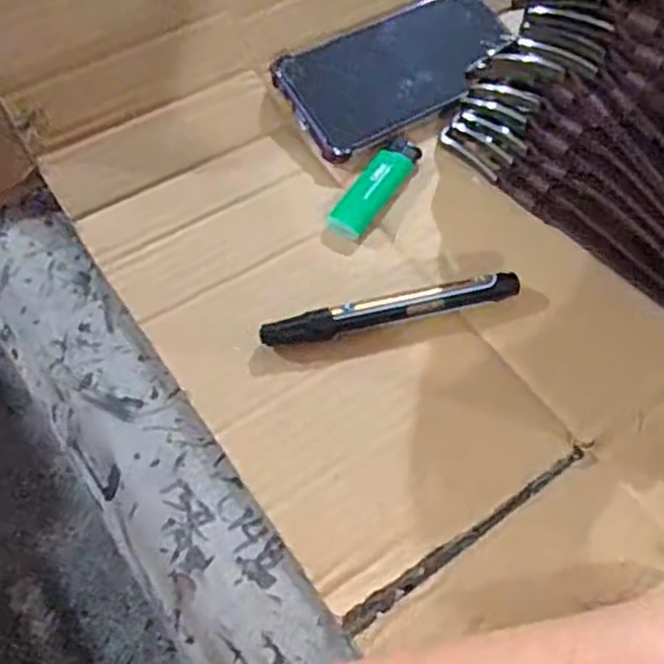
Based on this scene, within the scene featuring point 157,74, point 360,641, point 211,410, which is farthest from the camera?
point 157,74

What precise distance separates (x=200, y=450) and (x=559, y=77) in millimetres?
269

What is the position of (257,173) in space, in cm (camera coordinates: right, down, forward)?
(-4.6, -9.7, 42.6)

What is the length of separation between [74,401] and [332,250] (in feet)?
0.528

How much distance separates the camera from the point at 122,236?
0.397m

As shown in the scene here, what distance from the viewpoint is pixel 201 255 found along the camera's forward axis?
396 mm

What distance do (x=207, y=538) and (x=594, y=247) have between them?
0.880 ft

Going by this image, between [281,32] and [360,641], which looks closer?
[360,641]

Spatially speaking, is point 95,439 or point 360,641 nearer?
point 360,641

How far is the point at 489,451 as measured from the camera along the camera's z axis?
34.2 cm

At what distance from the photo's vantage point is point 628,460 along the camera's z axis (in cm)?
34.4

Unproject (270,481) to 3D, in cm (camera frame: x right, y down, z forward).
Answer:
(-2.9, 6.9, 32.7)

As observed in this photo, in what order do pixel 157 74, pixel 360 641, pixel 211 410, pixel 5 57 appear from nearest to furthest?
1. pixel 360 641
2. pixel 211 410
3. pixel 5 57
4. pixel 157 74

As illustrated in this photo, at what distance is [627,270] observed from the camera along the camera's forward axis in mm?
397

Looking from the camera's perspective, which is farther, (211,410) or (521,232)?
(521,232)

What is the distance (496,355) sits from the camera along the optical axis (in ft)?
1.231

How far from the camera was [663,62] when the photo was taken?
322mm

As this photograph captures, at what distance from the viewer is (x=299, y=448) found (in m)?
0.337

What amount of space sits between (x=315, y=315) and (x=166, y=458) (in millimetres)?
103

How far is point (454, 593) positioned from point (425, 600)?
13 mm

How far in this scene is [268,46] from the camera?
452 mm

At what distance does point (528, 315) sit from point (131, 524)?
0.768 feet

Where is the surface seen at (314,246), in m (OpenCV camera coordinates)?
(-0.010, -0.049, 0.402)
